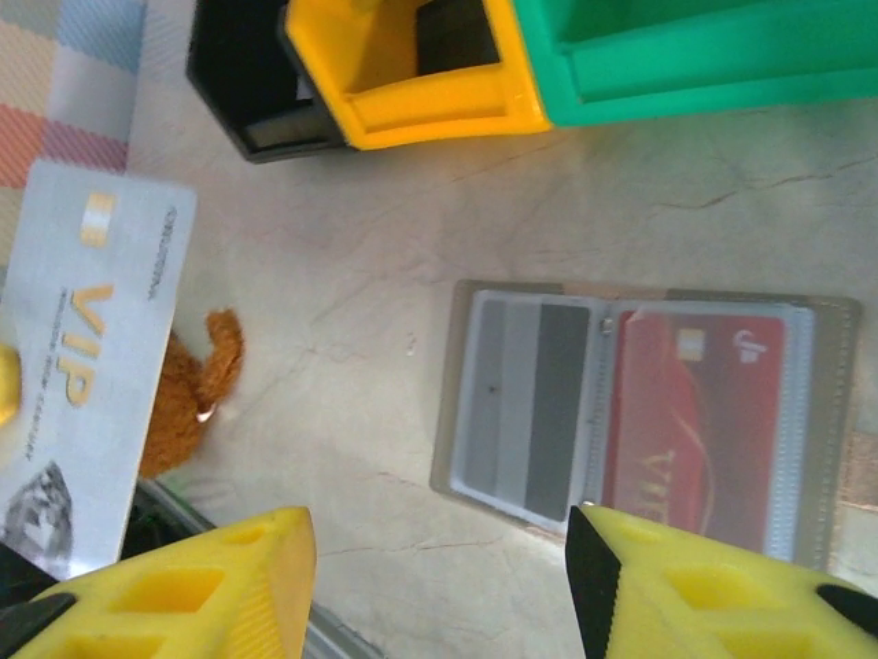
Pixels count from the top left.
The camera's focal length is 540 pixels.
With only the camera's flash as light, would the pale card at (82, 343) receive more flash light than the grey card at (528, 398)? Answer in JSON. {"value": "yes"}
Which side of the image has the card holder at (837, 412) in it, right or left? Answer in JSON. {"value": "right"}
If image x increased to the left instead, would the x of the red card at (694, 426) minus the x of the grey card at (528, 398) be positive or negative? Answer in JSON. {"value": "negative"}
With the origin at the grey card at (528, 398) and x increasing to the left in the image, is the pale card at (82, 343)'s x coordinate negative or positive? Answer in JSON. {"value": "positive"}
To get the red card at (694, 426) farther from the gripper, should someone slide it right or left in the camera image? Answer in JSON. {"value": "right"}
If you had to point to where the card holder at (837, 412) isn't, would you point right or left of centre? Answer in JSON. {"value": "left"}
